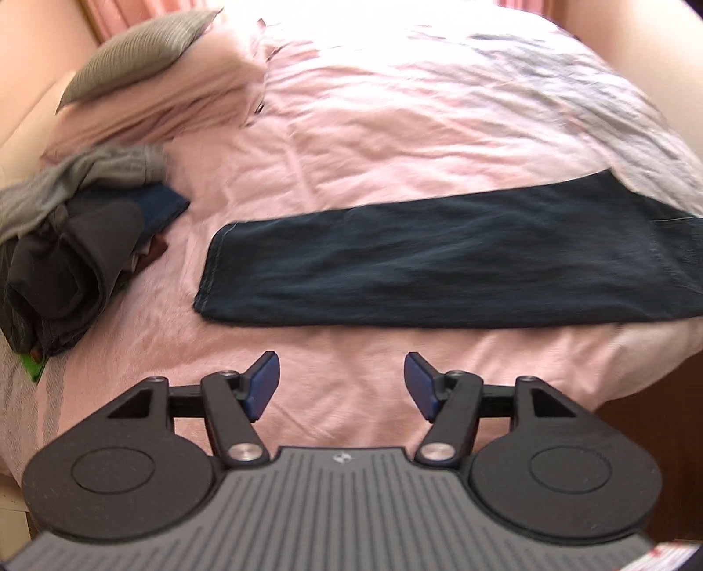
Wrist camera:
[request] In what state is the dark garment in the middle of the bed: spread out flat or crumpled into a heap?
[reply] Spread out flat
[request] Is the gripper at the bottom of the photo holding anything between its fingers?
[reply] No, it is empty
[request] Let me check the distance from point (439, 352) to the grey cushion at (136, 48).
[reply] 898 millimeters
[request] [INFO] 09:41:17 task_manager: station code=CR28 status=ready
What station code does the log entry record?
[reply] CR28
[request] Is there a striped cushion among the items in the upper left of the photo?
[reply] Yes, there is
